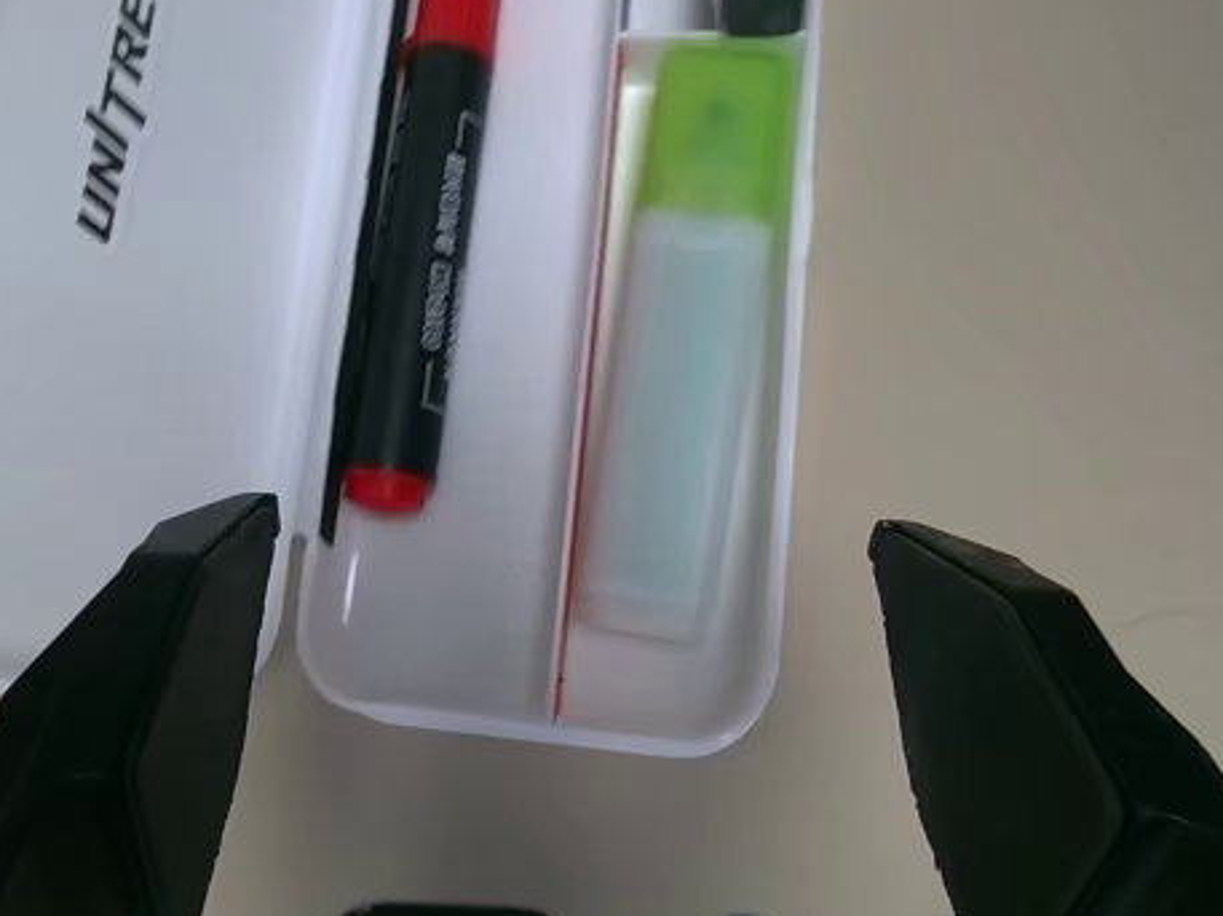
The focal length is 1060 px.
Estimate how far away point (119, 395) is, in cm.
17.4
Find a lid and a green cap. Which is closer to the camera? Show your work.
Lid: pixel (78, 218), depth ≈ 17.0 cm
Green cap: pixel (721, 140), depth ≈ 20.0 cm
Compare the depths: 17.0 < 20.0
Closer to the camera: lid
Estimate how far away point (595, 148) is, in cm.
21.3
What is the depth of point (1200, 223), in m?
0.194
